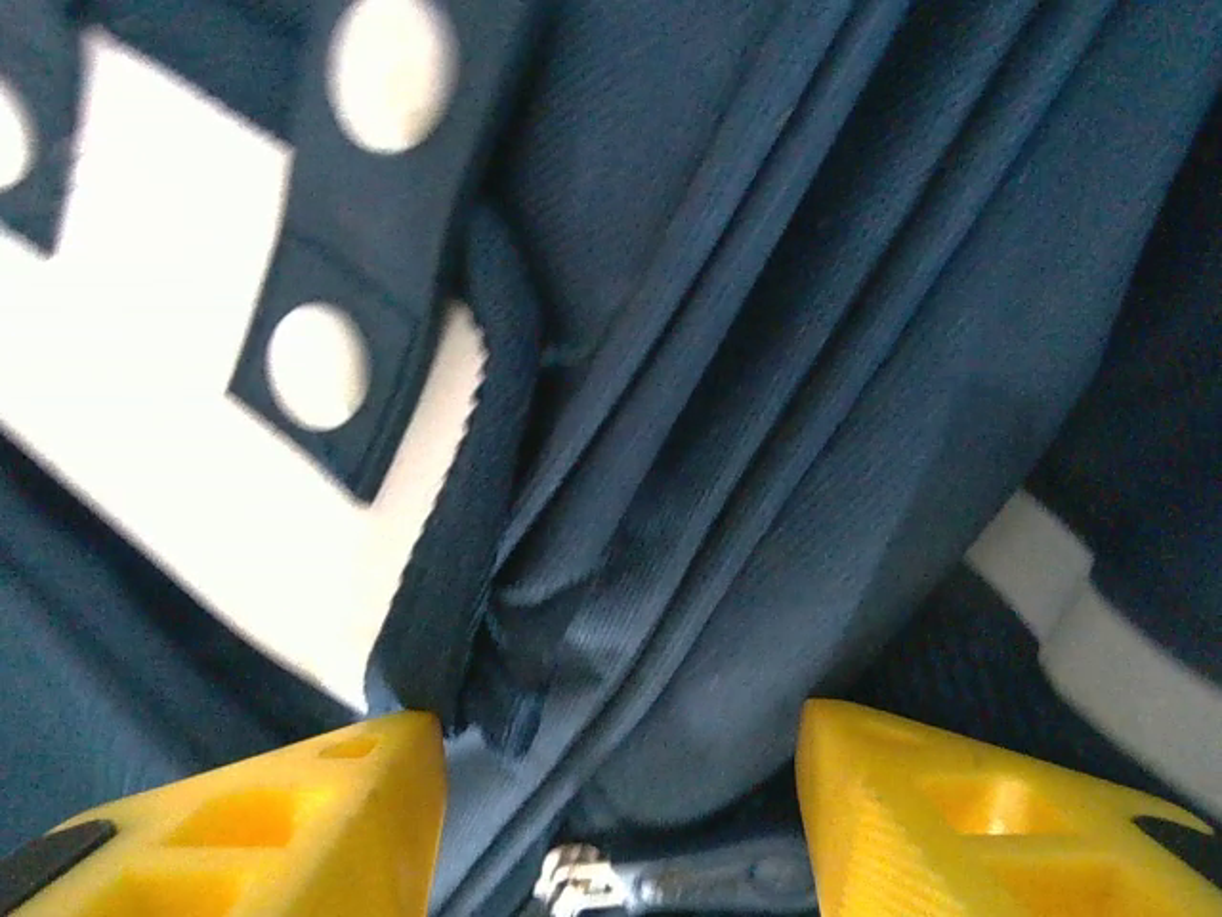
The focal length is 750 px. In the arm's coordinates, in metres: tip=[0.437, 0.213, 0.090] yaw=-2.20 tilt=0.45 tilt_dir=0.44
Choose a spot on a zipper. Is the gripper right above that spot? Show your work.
Zipper: at (659, 883)
Spot straight below the gripper: (622, 741)
Error right in the picture ≈ 0.006 m
Error up in the picture ≈ -0.018 m
Picture right, in the arm's axes = (cos(yaw), sin(yaw)) = (cos(-2.20), sin(-2.20)) = (-0.589, -0.808)
Picture up, in the arm's axes = (-sin(yaw), cos(yaw)) = (0.808, -0.589)
Move = error right × picture right + error up × picture up = 0.006 × (-0.589, -0.808) + (-0.018) × (0.808, -0.589) = (-0.018, 0.006) m
New position = tip + move = (0.437, 0.213) + (-0.018, 0.006) = (0.419, 0.219) m
Distance to move = √((-0.018)² + 0.006²) = 0.019 m
Lined up (within 0.02 m)? 0.019 < 0.02, so yes
